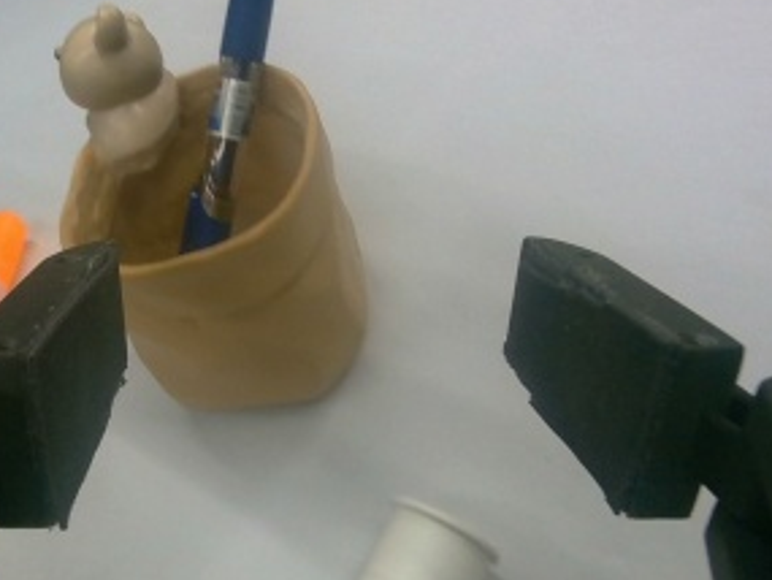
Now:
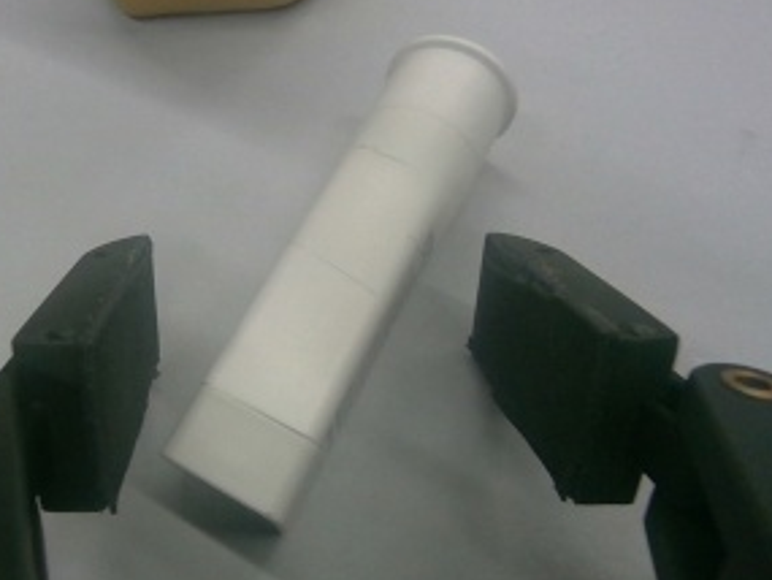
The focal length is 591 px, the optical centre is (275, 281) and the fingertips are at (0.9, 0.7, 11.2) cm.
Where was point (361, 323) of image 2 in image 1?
out of view
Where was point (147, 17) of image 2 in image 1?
[208, 410]
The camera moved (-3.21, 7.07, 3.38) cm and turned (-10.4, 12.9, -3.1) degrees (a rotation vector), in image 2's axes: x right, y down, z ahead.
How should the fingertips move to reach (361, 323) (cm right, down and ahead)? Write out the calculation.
Match in image 1: out of view, so can't triangulate
Depth by eye: about 8.7 cm
Right of the camera = (x - centre x) * depth / focal length = (361 - 275) * 8.7 / 591 = 1.3 cm
Down from the camera = (y - centre y) * depth / focal length = (323 - 281) * 8.7 / 591 = 0.6 cm
From the fingertips = (right, down, depth) - fingertips = (1.3, 0.6, 8.7) - (0.9, 0.7, 11.2) = (0.4, -0.1, -2.5) cm
Between the fingers? yes
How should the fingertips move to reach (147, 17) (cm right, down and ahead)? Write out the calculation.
Match in image 1: (208, 410)
Lens distortion: small
Without the rotation = (208, 410) rotated by (10.4, -12.9, 3.1) degrees = (66, 297)
Parallax in y = 297 - 17 = 280 px
Pixels from centre = 297 - 281 = 16 px
Depth = (focal length * move down - pixels from centre * move ahead) / parallax = (591 * 7.07 - 16 * 3.38) / 280 = (4178.37 - 54.08) / 280 = 4124.29 / 280 = 14.7 cm
Right of the camera = (x - centre x) * depth / focal length = (147 - 275) * 14.7 / 591 = -3.2 cm
Down from the camera = (y - centre y) * depth / focal length = (17 - 281) * 14.7 / 591 = -6.6 cm
From the fingertips = (right, down, depth) - fingertips = (-3.2, -6.6, 14.7) - (0.9, 0.7, 11.2) = (-4.1, -7.3, 3.5) cm
Between the fingers? no
